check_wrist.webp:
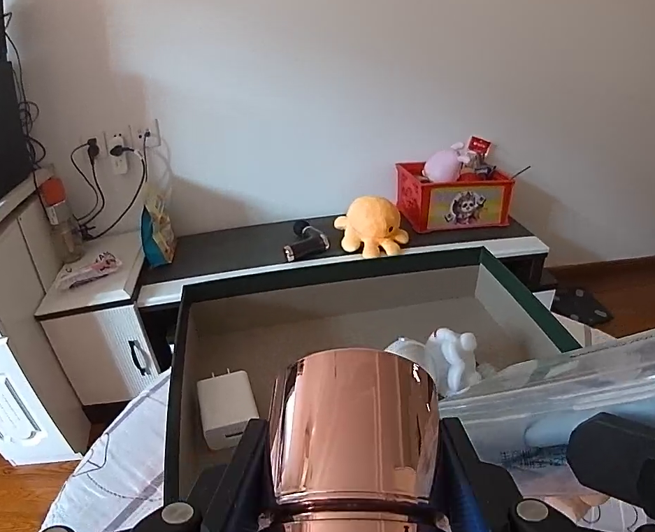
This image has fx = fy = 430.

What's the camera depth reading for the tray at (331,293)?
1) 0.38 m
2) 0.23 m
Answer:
1) 0.38 m
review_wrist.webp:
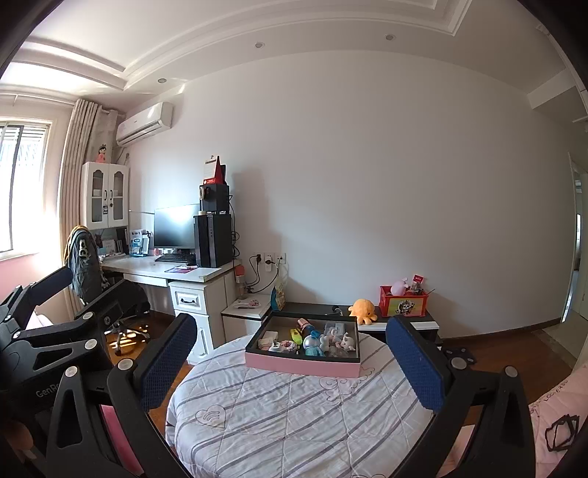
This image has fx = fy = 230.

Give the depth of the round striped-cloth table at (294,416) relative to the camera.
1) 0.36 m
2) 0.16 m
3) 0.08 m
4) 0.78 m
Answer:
1) 0.36 m
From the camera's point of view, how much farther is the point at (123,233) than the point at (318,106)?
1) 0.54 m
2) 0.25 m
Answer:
1) 0.54 m
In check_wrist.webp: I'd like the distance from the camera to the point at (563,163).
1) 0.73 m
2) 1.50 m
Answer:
2) 1.50 m
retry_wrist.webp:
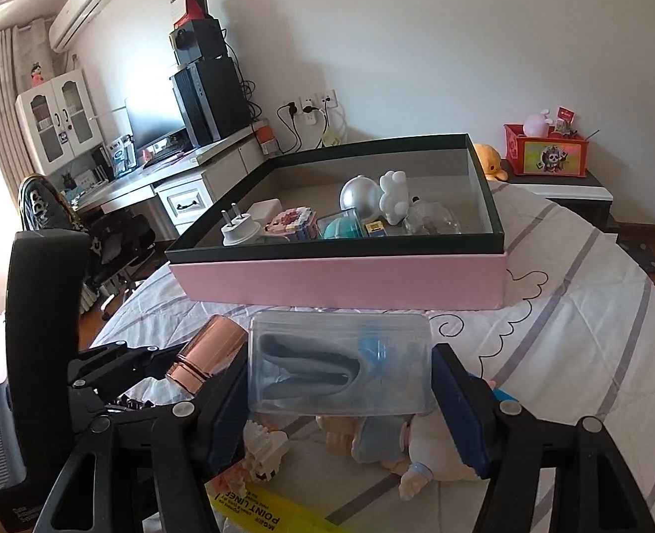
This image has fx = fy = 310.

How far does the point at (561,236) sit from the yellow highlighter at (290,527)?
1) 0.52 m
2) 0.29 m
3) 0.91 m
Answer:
2) 0.29 m
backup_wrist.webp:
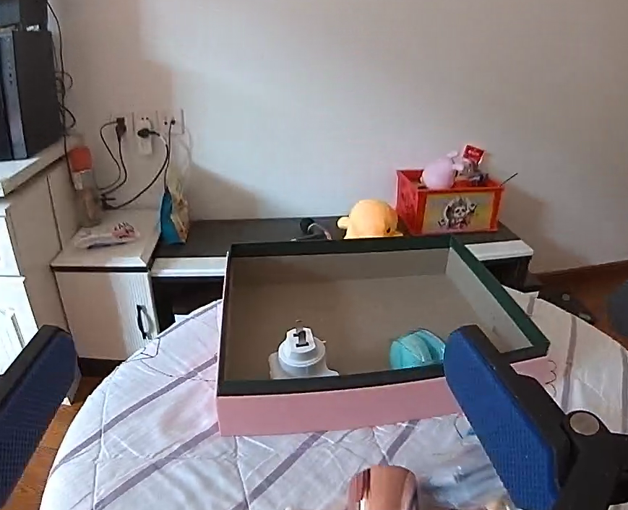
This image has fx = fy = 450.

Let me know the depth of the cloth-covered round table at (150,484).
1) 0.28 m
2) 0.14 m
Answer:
1) 0.28 m
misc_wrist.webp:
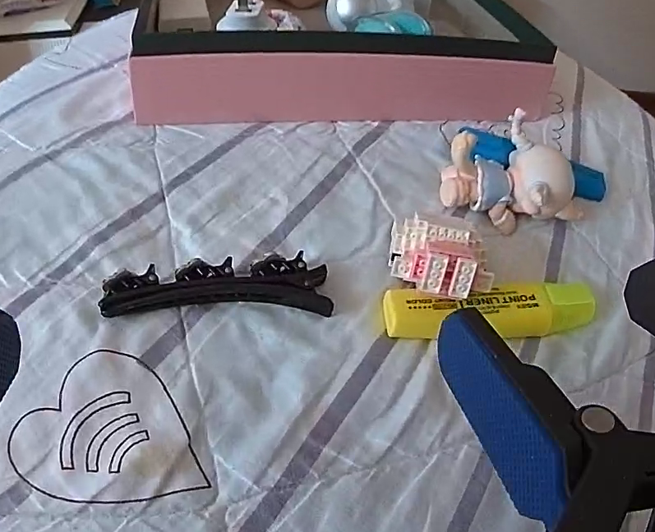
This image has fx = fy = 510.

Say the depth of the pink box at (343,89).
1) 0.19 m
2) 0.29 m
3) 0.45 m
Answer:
2) 0.29 m
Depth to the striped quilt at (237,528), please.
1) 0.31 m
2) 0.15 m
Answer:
2) 0.15 m
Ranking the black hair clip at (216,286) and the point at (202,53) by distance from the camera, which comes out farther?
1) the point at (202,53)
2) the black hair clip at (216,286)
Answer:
1) the point at (202,53)
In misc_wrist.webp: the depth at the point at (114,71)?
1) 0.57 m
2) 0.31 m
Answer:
2) 0.31 m
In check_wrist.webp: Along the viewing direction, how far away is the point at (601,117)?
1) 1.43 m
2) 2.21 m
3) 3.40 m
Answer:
1) 1.43 m
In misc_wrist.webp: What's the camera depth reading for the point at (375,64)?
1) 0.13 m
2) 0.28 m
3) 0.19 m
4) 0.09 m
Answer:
2) 0.28 m
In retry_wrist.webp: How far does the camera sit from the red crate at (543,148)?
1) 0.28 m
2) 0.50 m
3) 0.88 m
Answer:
3) 0.88 m
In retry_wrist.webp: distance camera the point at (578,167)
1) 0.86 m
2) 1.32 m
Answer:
1) 0.86 m
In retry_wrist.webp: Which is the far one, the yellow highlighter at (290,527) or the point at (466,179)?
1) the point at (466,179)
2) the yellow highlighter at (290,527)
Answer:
1) the point at (466,179)
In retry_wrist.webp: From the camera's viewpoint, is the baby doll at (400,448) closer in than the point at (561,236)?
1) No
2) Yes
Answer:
2) Yes
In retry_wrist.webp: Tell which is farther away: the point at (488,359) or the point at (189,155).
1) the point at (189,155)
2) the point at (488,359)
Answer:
1) the point at (189,155)
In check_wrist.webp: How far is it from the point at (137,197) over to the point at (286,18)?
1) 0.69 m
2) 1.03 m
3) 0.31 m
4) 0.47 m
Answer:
1) 0.69 m
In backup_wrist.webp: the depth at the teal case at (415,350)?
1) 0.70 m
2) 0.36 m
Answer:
2) 0.36 m
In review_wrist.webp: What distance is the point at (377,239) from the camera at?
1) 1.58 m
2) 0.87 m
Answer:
1) 1.58 m
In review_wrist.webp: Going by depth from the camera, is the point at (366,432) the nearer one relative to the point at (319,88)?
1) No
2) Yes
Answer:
2) Yes
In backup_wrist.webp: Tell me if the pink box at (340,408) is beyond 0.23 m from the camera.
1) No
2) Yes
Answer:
2) Yes
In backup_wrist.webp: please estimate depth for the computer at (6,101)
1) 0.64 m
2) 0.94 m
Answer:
2) 0.94 m
